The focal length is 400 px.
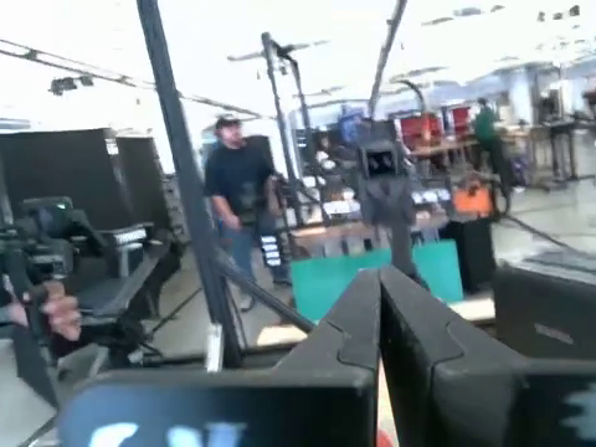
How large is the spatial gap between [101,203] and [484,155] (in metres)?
4.247

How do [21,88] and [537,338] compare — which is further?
[21,88]

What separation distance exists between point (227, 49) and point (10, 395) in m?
3.807

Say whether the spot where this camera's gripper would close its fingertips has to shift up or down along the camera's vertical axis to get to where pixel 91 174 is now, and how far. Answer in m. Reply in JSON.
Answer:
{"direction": "up", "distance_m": 0.443}

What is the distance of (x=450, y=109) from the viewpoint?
488.7 centimetres

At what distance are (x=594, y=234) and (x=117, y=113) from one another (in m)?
5.015

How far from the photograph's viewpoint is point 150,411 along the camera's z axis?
0.124ft

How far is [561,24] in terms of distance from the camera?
178.68 inches

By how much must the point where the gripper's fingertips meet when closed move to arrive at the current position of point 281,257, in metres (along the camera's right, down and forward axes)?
(-0.113, 0.186, 2.353)

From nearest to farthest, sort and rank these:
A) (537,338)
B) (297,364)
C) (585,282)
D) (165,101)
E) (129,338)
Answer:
(297,364), (585,282), (537,338), (165,101), (129,338)

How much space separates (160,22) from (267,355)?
0.669m

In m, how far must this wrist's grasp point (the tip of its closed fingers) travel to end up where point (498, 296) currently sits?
0.600

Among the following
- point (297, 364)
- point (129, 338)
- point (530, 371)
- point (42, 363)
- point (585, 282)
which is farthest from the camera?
point (42, 363)

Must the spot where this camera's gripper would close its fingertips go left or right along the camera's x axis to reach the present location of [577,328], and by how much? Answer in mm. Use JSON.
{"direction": "right", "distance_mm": 350}

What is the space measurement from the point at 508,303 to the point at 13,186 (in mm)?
3518

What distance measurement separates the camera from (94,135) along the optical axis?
373.0 cm

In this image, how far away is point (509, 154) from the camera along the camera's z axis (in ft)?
15.779

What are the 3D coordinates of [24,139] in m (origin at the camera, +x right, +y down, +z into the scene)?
(-2.104, -0.648, 3.276)

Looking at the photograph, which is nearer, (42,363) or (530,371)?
(530,371)

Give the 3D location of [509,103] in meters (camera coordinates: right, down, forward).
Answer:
(2.607, -1.476, 4.772)

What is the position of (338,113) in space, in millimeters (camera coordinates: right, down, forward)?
(492, -1313, 4818)

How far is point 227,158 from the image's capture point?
2.588m

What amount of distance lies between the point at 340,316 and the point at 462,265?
3.142 m

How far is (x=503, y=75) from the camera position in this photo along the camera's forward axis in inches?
187.25

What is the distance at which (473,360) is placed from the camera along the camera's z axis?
0.057m

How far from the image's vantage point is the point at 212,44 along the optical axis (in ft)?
15.135
